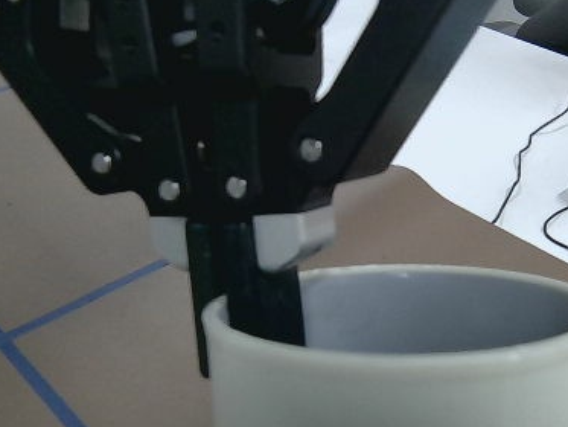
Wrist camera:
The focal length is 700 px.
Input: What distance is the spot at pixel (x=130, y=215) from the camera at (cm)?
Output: Roughly 66.9 centimeters from the viewpoint.
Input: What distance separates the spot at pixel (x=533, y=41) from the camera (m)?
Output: 1.355 meters from the camera.
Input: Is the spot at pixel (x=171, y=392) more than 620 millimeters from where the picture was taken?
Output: Nope.
